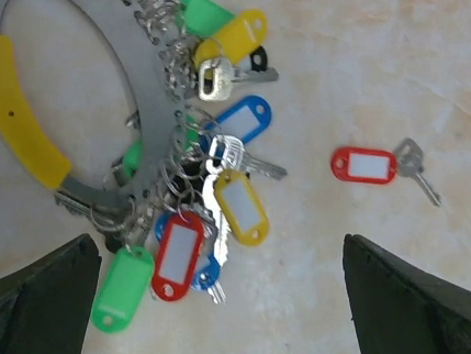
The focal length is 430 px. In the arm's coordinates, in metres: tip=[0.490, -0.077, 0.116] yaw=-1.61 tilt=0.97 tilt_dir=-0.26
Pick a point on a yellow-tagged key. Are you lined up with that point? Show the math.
Yellow-tagged key: pixel (236, 196)
Where the gripper would land if lowered straight down: (176, 237)
Error right in the image ~ 0.035 m
Error up in the image ~ 0.023 m
Image right, in the arm's axes = (cos(yaw), sin(yaw)) = (cos(-1.61), sin(-1.61)) = (-0.039, -0.999)
Image up, in the arm's axes = (-sin(yaw), cos(yaw)) = (0.999, -0.039)
Move = error right * image right + error up * image up = 0.035 * (-0.039, -0.999) + 0.023 * (0.999, -0.039) = (0.022, -0.036) m
Goal = tip + move = (0.490, -0.077) + (0.022, -0.036) = (0.512, -0.113) m
Length of the move = sqrt(0.022**2 + (-0.036)**2) = 0.042 m
Lined up (within 0.02 m)? 0.042 >= 0.02, so no
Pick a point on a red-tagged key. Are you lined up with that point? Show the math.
Red-tagged key: pixel (184, 234)
Where the gripper would land if lowered straight down: (176, 237)
Error right in the image ~ 0.004 m
Error up in the image ~ 0.002 m
Image right, in the arm's axes = (cos(yaw), sin(yaw)) = (cos(-1.61), sin(-1.61)) = (-0.039, -0.999)
Image up, in the arm's axes = (-sin(yaw), cos(yaw)) = (0.999, -0.039)
Move = error right * image right + error up * image up = 0.004 * (-0.039, -0.999) + 0.002 * (0.999, -0.039) = (0.002, -0.004) m
Goal = tip + move = (0.490, -0.077) + (0.002, -0.004) = (0.492, -0.081) m
Length of the move = sqrt(0.002**2 + (-0.004)**2) = 0.004 m
Lined up (within 0.02 m)? 0.004 < 0.02, so yes
